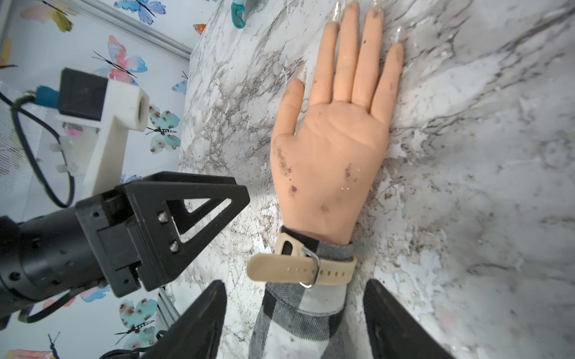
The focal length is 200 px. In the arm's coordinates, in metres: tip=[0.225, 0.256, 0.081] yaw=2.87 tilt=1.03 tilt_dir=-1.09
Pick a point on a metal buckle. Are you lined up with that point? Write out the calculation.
Metal buckle: at (308, 252)
Spot straight below the gripper: (346, 277)
Offset right in the image ≈ -0.012 m
Offset up in the image ≈ 0.014 m
Image right, in the arm's axes = (cos(yaw), sin(yaw)) = (cos(2.87), sin(2.87)) = (-0.963, 0.268)
Image up, in the arm's axes = (-sin(yaw), cos(yaw)) = (-0.268, -0.963)
Move = offset right * image right + offset up * image up = -0.012 * (-0.963, 0.268) + 0.014 * (-0.268, -0.963) = (0.008, -0.017) m
Target = tip + move = (0.225, 0.256) + (0.008, -0.017) = (0.233, 0.239) m
Distance to move = sqrt(0.008^2 + (-0.017)^2) = 0.019 m
Lined up (within 0.02 m)? 0.019 < 0.02, so yes
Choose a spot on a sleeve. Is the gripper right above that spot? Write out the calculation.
Sleeve: at (300, 328)
Spot straight below the gripper: (346, 277)
Offset right in the image ≈ -0.022 m
Offset up in the image ≈ -0.029 m
Image right, in the arm's axes = (cos(yaw), sin(yaw)) = (cos(2.87), sin(2.87)) = (-0.963, 0.268)
Image up, in the arm's axes = (-sin(yaw), cos(yaw)) = (-0.268, -0.963)
Move = offset right * image right + offset up * image up = -0.022 * (-0.963, 0.268) + (-0.029) * (-0.268, -0.963) = (0.029, 0.022) m
Target = tip + move = (0.225, 0.256) + (0.029, 0.022) = (0.254, 0.278) m
Distance to move = sqrt(0.029^2 + 0.022^2) = 0.036 m
Lined up (within 0.02 m)? 0.036 >= 0.02, so no
